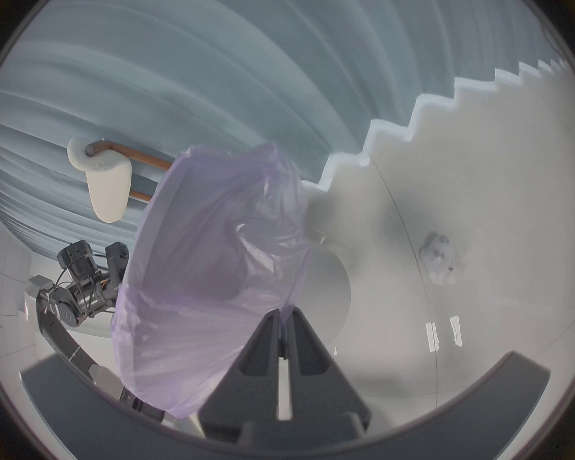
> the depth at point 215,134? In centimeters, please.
46.0
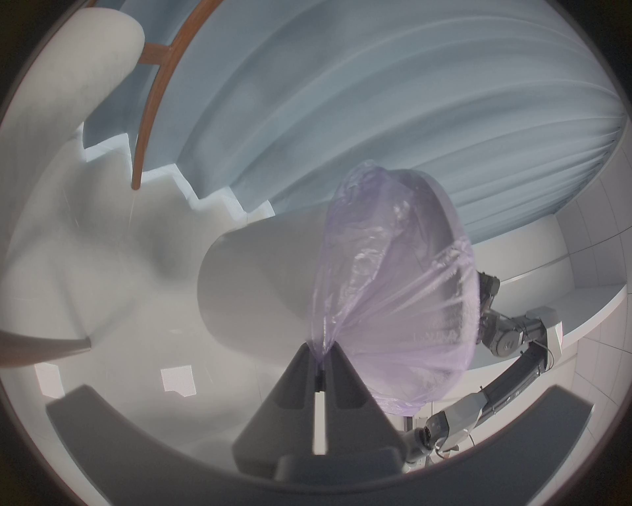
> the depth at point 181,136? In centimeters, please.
32.3
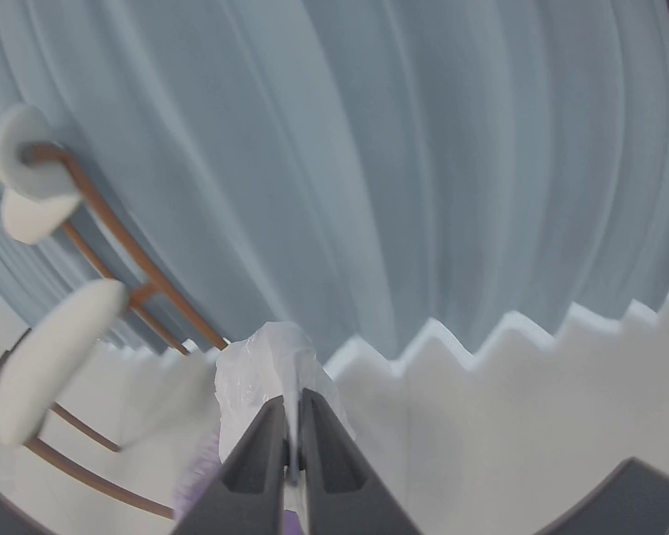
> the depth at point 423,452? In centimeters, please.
39.6
